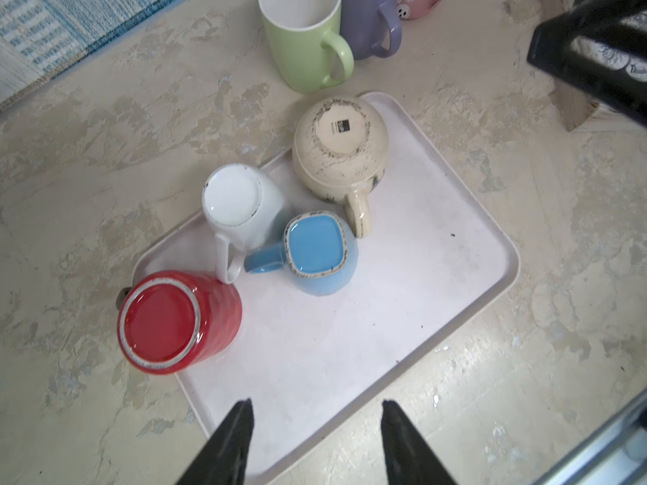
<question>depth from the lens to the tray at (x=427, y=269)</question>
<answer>31.0 centimetres</answer>
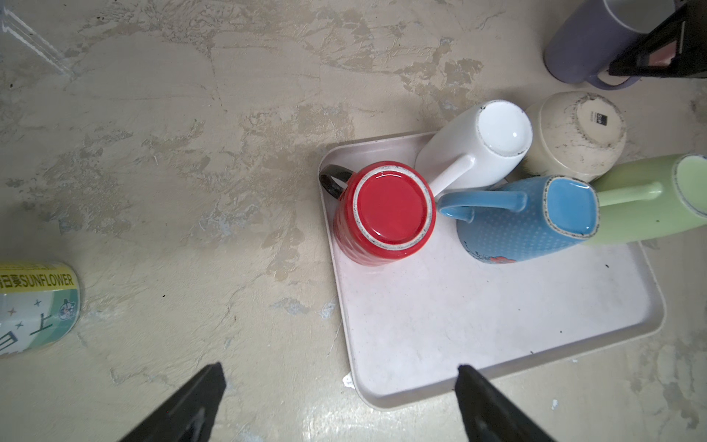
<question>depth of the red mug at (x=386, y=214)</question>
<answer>20.0 centimetres</answer>
